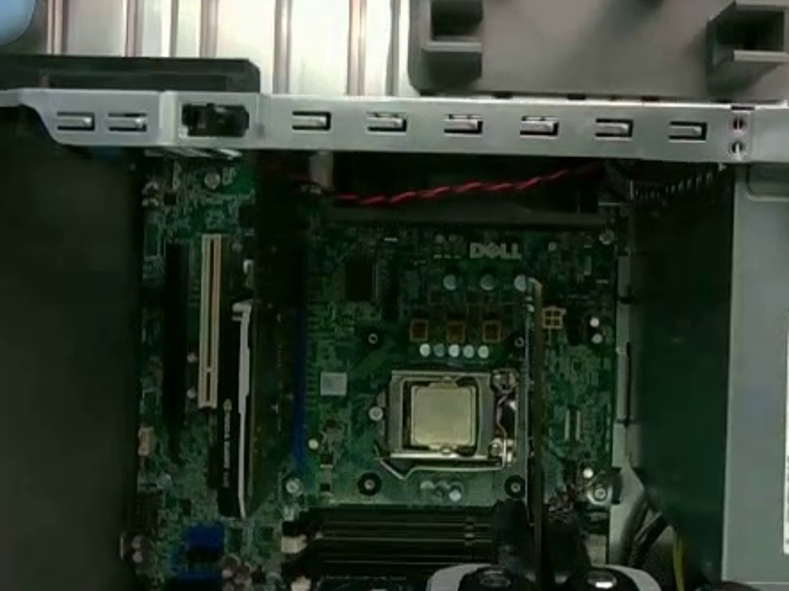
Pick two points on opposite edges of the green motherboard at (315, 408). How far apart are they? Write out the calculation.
Physical span ≈ 24.1 cm
Edges: (140, 401), (612, 422)
Span in the image = √((612 − 140)² + (422 − 401)²) = 472 px
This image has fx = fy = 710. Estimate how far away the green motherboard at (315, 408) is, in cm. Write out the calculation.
Distance from the camera = focal length × physical span / span in the image = 710 × 24.1 / 472 = 36.3 cm
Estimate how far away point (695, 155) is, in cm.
20.9
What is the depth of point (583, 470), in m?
0.36
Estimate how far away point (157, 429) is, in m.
0.36
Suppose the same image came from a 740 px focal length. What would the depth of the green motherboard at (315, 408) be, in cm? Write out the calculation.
Distance from the camera = focal length × physical span / span in the image = 740 × 24.1 / 472 = 37.8 cm
